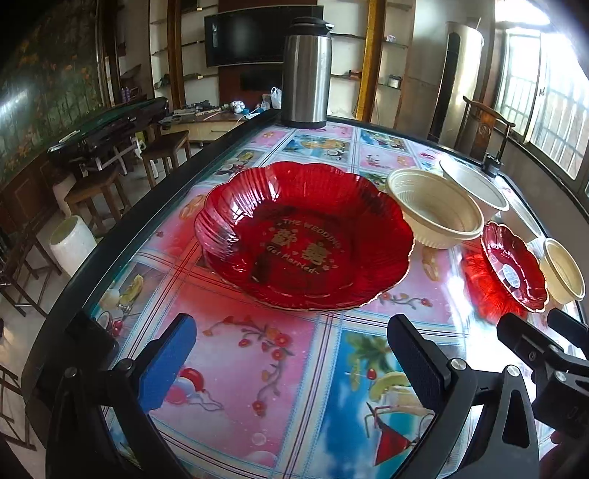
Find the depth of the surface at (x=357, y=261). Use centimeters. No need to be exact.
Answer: Depth: 23 cm.
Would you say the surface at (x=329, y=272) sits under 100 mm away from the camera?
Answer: nope
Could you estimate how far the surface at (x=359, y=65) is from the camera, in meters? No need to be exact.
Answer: Around 1.72 m.
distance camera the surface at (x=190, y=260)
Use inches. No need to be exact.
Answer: Close to 8 in.
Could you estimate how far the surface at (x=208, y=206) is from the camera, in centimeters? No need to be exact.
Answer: I'd say 21 cm.
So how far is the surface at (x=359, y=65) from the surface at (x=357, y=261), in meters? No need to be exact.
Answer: They're about 2.38 m apart.
